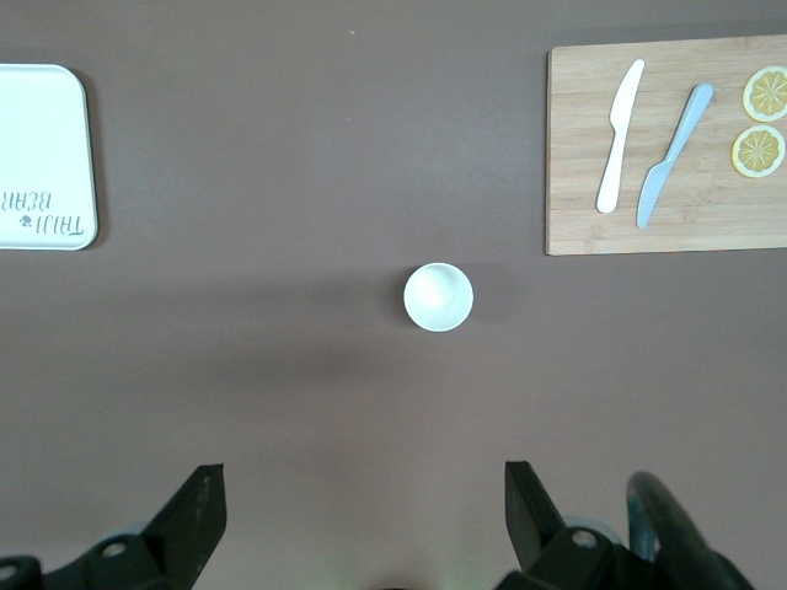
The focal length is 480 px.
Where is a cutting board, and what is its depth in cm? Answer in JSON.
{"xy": [711, 208], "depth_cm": 57.0}
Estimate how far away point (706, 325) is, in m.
0.603
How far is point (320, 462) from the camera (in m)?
0.653
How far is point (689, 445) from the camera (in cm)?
63.3
